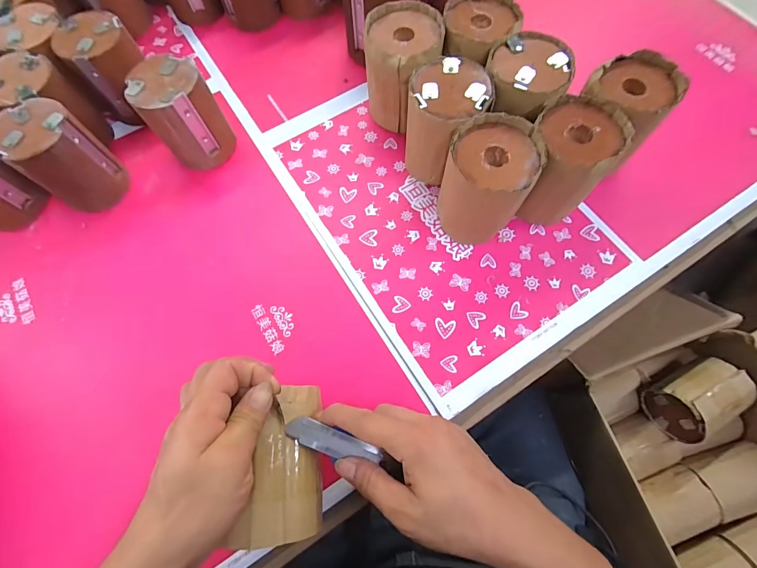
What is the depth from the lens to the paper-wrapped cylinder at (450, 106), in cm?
40.7
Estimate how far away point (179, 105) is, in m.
0.392
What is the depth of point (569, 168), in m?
0.346
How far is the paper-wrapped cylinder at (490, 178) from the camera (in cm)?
38.3
